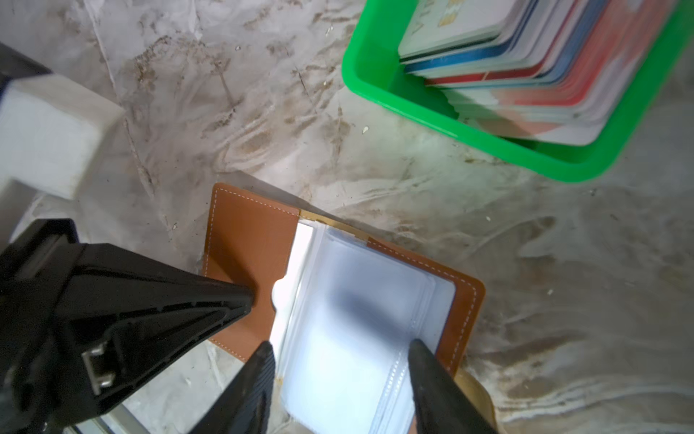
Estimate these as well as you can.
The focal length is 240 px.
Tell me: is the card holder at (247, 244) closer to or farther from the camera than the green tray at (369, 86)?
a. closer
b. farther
b. farther
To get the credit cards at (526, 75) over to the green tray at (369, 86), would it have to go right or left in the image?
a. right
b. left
b. left
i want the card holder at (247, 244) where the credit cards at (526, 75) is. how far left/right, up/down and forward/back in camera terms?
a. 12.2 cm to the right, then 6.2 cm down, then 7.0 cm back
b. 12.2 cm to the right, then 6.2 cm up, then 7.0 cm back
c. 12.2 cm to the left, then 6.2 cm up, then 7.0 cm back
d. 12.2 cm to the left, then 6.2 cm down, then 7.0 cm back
b. 12.2 cm to the right, then 6.2 cm up, then 7.0 cm back
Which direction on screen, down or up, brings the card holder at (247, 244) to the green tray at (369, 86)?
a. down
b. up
b. up
